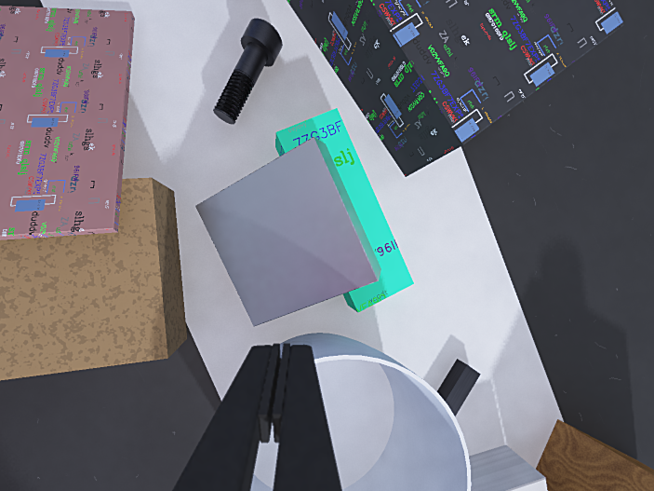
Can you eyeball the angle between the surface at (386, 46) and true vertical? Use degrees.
0 degrees.

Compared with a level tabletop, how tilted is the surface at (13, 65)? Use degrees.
18 degrees.

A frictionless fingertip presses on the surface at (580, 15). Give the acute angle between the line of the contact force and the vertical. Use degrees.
0 degrees.

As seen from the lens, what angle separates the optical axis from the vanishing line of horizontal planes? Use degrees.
79 degrees.

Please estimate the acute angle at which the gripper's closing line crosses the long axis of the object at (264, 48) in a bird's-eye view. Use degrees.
64 degrees.

